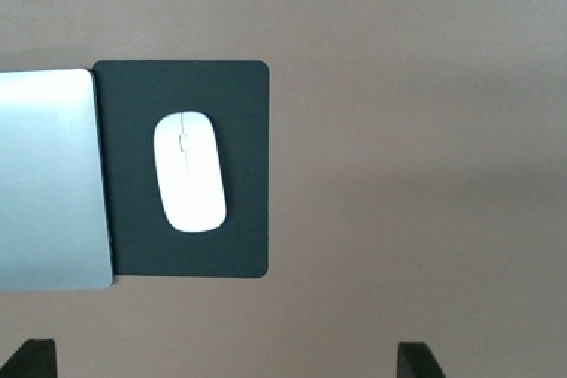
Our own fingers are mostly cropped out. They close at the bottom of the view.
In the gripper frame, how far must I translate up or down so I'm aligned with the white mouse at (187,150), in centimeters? Up by 3.3 cm
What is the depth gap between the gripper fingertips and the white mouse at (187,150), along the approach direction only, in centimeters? ~36.7 cm
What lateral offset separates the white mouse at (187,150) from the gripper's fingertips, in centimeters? Left by 5.9 cm
